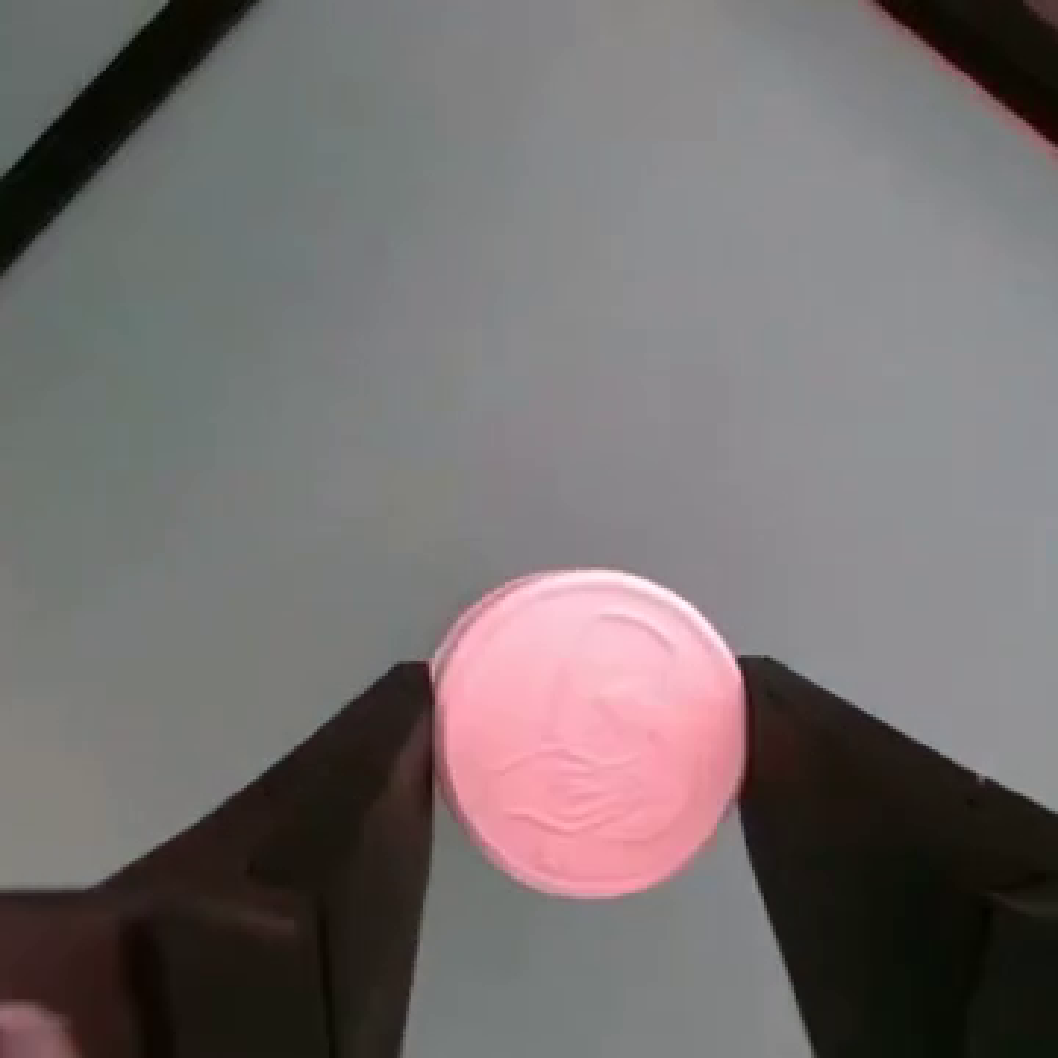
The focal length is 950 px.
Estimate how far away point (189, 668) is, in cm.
16.4
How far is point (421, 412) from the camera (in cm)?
17.1
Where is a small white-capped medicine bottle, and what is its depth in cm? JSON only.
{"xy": [589, 730], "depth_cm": 9.8}
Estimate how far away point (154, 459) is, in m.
0.17
